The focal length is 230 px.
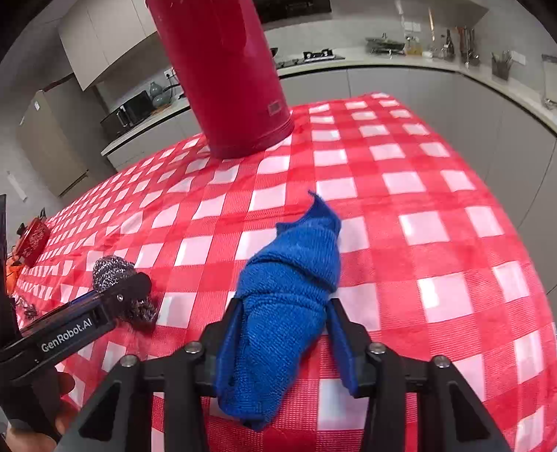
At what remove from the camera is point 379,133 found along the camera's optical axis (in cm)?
24.8

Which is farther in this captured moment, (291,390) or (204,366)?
(291,390)

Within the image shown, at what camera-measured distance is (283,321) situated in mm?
99

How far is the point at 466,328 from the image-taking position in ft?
0.29

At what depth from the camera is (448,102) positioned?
3.715ft

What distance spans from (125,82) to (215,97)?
2.40 meters

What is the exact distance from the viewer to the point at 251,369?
8.8 cm

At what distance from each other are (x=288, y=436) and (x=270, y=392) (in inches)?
1.34

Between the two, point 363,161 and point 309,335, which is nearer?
point 309,335

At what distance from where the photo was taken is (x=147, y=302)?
0.484 ft

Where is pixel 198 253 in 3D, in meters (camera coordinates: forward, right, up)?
(0.187, -0.070, -0.023)

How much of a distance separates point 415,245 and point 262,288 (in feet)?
0.35

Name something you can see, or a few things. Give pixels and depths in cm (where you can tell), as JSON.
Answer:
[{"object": "small red packet", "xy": [34, 239]}, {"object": "rolled blue cloth", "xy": [285, 309], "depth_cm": 10.3}]

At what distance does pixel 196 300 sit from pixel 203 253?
44 millimetres

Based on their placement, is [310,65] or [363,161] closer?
[363,161]

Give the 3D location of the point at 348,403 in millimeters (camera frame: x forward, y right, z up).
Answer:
(85, 36, -90)

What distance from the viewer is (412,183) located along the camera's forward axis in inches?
6.93

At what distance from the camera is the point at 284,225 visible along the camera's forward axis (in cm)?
17.0
